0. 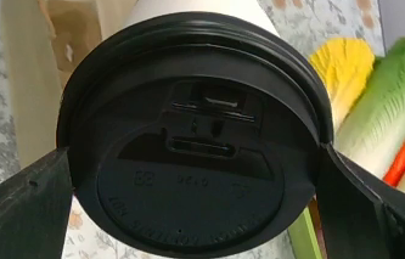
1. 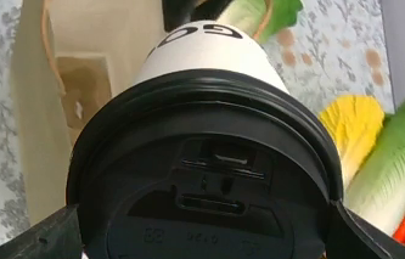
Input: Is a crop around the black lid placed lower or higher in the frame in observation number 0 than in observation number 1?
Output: higher
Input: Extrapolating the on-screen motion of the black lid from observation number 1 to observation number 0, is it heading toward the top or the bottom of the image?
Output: the top
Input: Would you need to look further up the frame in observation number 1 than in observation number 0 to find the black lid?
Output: no
